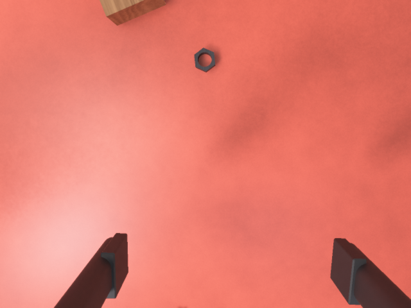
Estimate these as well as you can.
> the depth at the surface at column 266, row 198? Tell me briefly.
About 210 mm from the camera.
> How far into the scene is the nut near column 201, row 52, counting from the camera? Tell me briefly.
I'd say 192 mm.
> need distance the surface at column 295, row 245 to the nut near column 201, row 52
Tell me briefly.
About 148 mm, straight-line.
